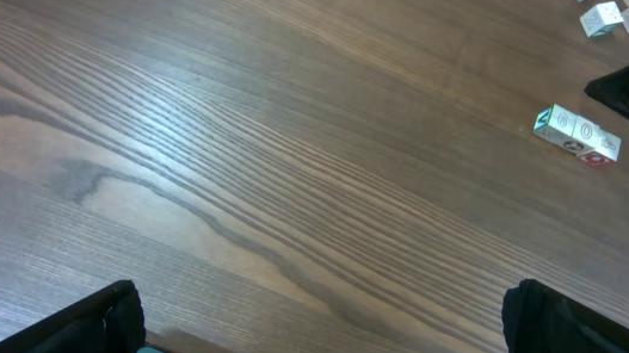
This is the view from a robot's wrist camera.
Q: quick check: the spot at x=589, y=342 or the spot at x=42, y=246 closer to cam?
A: The spot at x=589, y=342
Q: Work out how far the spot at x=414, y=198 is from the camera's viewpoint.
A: 41.8 centimetres
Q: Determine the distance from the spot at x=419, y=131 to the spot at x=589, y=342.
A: 38.4 centimetres
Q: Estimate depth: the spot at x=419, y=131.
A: 43.6 centimetres
